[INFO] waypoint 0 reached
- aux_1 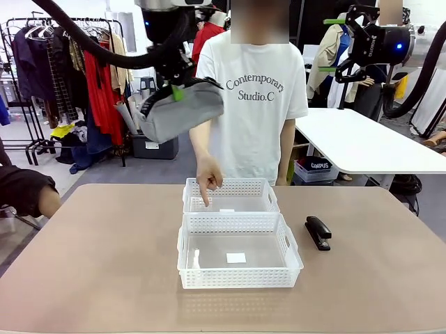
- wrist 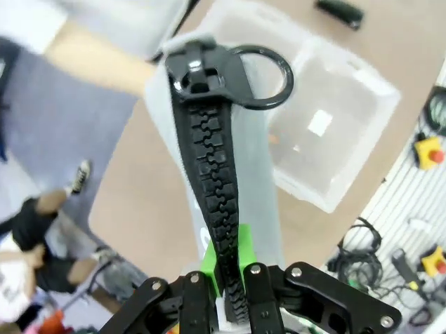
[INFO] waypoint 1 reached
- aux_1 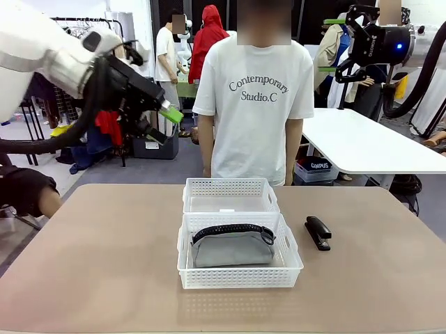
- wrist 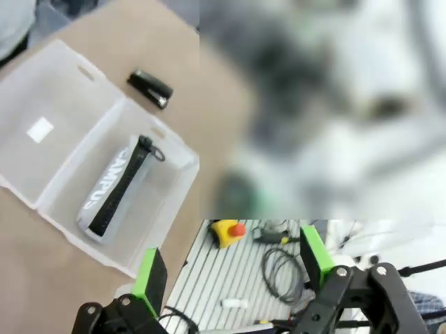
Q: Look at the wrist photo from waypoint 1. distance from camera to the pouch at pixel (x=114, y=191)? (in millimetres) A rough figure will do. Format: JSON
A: {"value_mm": 383}
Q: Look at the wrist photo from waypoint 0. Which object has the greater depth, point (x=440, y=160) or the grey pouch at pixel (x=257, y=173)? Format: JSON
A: {"value": "point (x=440, y=160)"}
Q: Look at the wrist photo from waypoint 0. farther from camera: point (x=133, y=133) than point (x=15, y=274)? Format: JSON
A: {"value": false}
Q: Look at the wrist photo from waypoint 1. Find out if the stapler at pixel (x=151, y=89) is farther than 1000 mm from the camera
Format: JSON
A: {"value": false}
